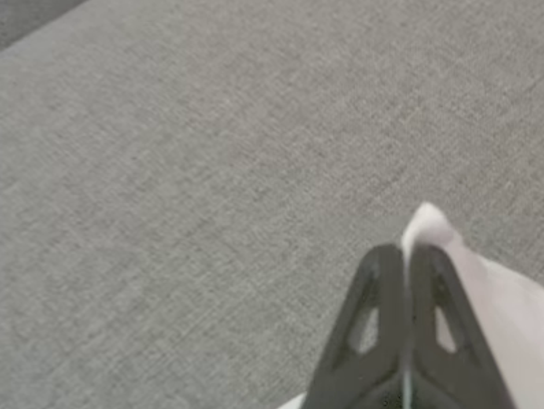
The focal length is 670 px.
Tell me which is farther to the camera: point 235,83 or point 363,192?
point 235,83

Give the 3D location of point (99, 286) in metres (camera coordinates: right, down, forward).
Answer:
(-0.041, 0.020, 0.173)

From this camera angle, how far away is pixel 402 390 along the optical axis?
0.257ft

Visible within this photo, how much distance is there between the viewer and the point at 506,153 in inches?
6.61

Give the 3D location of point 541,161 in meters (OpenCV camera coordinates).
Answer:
(0.069, -0.011, 0.164)

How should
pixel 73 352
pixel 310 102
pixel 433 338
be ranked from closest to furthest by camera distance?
pixel 433 338, pixel 73 352, pixel 310 102

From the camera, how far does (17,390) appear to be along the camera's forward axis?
0.528ft

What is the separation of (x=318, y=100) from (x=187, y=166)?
0.135 ft

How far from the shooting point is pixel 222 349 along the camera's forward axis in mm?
155

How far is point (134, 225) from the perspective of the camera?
18.2cm

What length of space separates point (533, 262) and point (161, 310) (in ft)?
0.291

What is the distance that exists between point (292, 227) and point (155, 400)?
51mm

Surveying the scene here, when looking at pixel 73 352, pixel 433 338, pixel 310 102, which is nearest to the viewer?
pixel 433 338

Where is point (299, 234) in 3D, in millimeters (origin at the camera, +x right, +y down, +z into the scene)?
(7, 7, 168)

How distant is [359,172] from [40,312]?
3.34 inches

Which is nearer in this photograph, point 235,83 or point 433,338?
point 433,338

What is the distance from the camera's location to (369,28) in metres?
0.208

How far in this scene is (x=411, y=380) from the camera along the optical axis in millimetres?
79

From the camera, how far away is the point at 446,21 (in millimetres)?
203

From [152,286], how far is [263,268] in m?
0.027

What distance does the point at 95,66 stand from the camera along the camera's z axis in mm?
231
